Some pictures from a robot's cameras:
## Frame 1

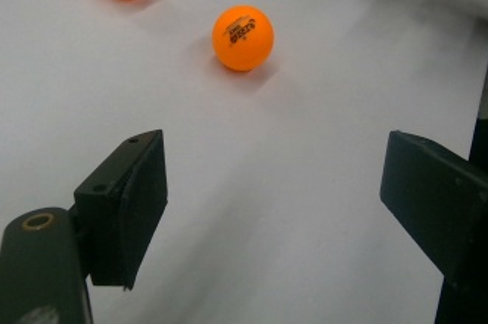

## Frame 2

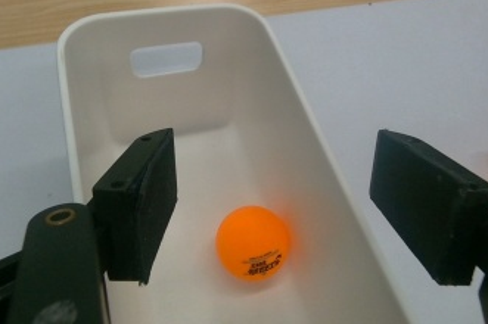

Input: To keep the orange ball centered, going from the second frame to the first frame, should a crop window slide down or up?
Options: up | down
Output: up
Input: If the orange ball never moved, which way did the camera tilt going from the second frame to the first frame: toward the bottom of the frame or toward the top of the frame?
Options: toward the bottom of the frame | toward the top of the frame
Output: toward the bottom of the frame
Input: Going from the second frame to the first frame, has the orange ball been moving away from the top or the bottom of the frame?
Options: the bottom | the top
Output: the bottom
